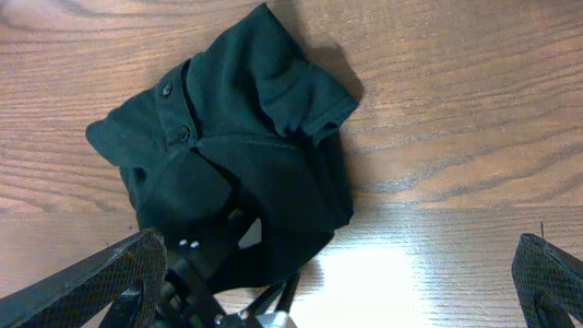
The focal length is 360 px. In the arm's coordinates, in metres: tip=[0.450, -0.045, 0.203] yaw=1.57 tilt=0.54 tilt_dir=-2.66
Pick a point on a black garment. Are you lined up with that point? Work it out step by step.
Black garment: pixel (219, 141)
Spot straight below the gripper: (408, 181)
Error right in the image ≈ -0.146 m
Error up in the image ≈ 0.032 m
Image right, in the arm's axes = (cos(yaw), sin(yaw)) = (cos(1.57), sin(1.57)) = (0.001, 1.000)
Image up, in the arm's axes = (-sin(yaw), cos(yaw)) = (-1.000, 0.001)
Move = error right · image right + error up · image up = -0.146 · (0.001, 1.000) + 0.032 · (-1.000, 0.001) = (-0.032, -0.146) m
Goal = tip + move = (0.450, -0.045) + (-0.032, -0.146) = (0.418, -0.191) m
Distance to move = √((-0.032)² + (-0.146)²) = 0.149 m
Lined up (within 0.02 m)? 0.149 ≥ 0.02, so no
